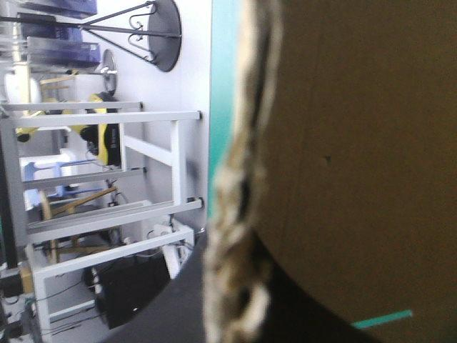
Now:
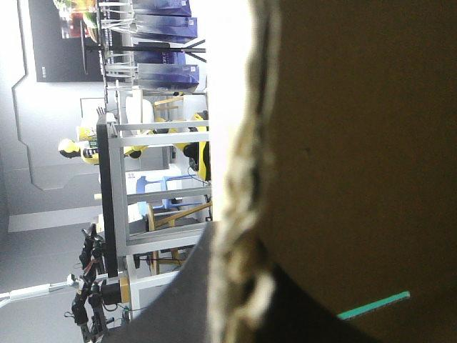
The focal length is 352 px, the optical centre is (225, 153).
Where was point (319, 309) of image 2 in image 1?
on the gripper
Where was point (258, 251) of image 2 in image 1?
on the gripper
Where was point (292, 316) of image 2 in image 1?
on the gripper
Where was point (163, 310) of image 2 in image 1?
on the gripper
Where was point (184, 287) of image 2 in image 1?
on the gripper
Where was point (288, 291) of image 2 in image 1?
on the gripper
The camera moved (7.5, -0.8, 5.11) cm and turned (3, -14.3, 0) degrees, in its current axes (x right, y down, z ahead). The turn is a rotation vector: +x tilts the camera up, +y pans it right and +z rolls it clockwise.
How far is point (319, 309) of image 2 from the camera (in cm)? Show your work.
In image 1: it moves with the camera, so can't triangulate
Estimated depth ≈ 6.8 cm
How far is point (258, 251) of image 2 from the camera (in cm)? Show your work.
In image 1: it moves with the camera, so can't triangulate
Estimated depth ≈ 9.3 cm
